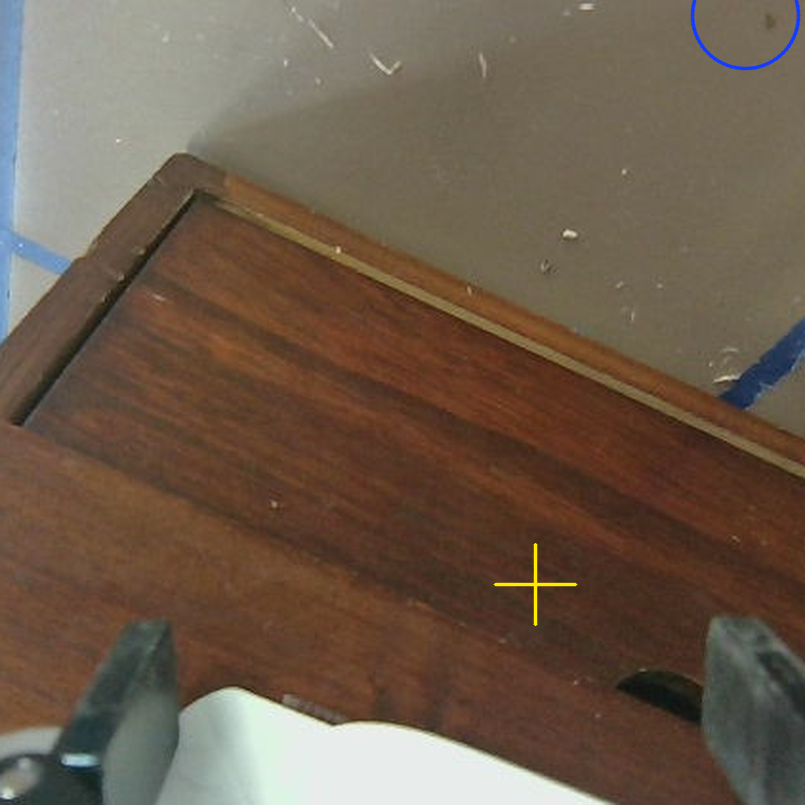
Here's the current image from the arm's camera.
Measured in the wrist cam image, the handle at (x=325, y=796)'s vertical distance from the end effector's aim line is 1.8 centimetres down.
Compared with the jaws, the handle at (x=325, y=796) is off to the left.
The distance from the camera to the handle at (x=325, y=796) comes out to 14.1 centimetres.
